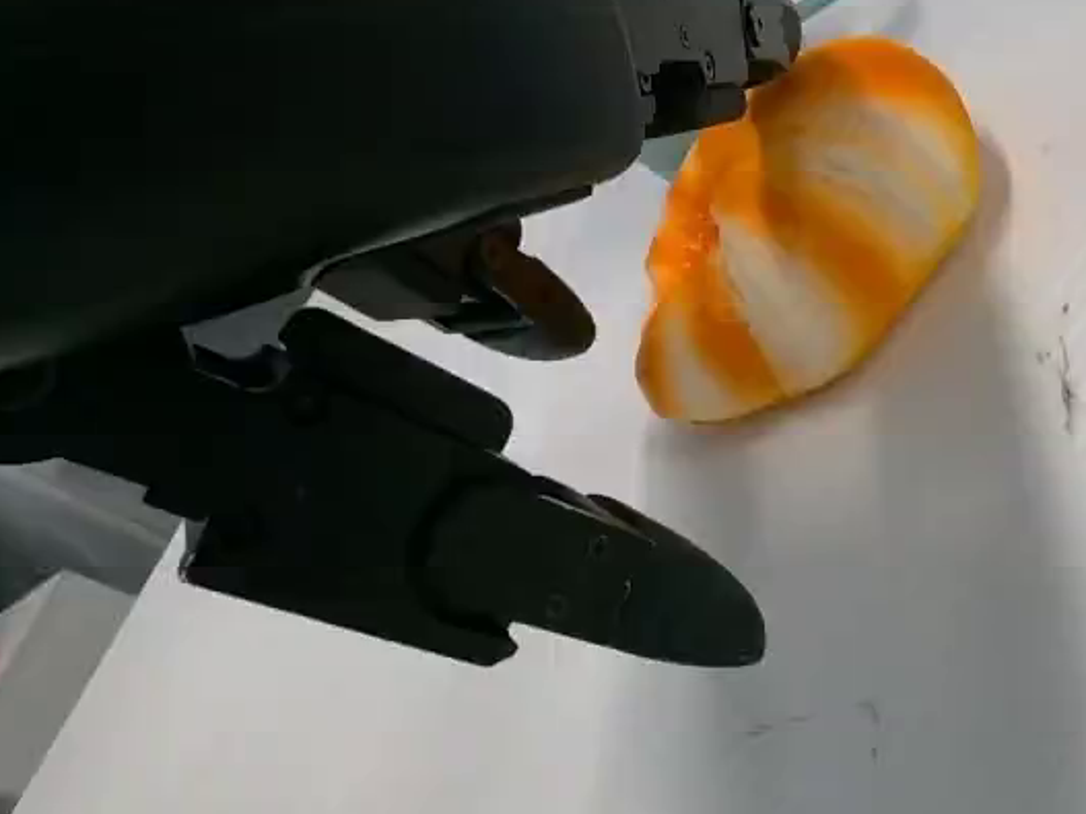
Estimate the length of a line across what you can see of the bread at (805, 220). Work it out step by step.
Real span: about 10.3 cm
Edges: (658, 415), (927, 60)
Apparent span = sqrt((927 - 658)^2 + (415 - 60)^2) = 445 px
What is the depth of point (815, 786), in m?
0.134
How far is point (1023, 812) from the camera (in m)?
0.111
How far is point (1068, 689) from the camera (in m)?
0.118
